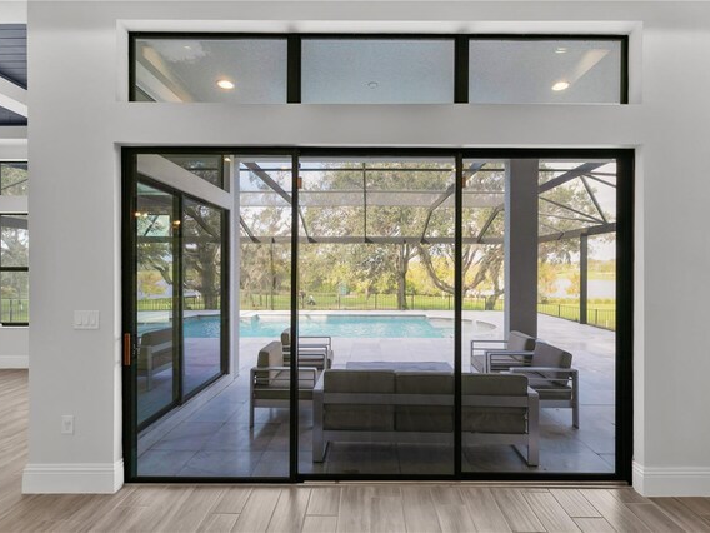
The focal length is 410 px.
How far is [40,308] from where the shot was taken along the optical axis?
299 centimetres

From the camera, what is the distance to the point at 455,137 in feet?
9.88

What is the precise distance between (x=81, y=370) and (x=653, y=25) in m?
4.78

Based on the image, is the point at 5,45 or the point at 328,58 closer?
the point at 328,58

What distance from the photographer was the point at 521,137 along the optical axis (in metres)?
3.00

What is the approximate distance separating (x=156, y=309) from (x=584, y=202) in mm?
3422

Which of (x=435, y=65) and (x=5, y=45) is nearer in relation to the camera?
(x=435, y=65)

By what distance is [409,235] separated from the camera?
123 inches

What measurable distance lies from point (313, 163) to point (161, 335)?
179 centimetres

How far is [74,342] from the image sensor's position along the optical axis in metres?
3.00

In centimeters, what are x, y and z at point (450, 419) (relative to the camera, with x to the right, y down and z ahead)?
(72, 116, 313)

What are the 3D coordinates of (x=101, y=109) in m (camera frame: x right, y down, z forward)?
(-1.82, -1.13, 3.01)

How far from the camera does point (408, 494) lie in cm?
288

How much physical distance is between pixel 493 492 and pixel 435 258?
1709 mm

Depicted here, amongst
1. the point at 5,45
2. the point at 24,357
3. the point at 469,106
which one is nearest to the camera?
the point at 469,106

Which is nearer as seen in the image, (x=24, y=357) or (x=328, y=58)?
(x=328, y=58)

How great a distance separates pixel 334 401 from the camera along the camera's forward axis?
126 inches

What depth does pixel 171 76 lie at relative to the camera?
10.4 feet

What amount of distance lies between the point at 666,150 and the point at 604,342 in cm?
147

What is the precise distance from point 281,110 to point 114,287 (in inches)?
69.0

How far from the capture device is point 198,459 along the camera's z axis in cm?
315

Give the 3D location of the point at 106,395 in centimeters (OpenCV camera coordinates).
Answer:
(-178, 93, 299)

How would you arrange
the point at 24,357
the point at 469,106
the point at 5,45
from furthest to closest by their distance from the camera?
the point at 24,357 > the point at 5,45 > the point at 469,106
